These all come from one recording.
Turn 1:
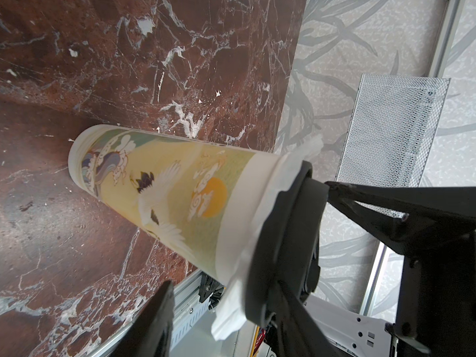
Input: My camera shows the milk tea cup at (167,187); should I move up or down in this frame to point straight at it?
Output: up
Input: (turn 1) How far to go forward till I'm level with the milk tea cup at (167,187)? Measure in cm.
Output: 4.4 cm
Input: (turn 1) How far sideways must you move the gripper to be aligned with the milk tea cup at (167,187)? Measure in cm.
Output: left 3.2 cm
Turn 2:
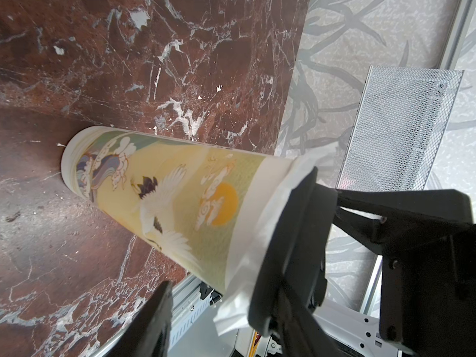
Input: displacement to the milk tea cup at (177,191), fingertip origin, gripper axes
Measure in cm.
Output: left 2.3 cm; up 2.9 cm; forward 2.8 cm
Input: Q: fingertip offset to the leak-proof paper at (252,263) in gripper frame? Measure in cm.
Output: right 1.0 cm; up 1.9 cm; back 0.3 cm
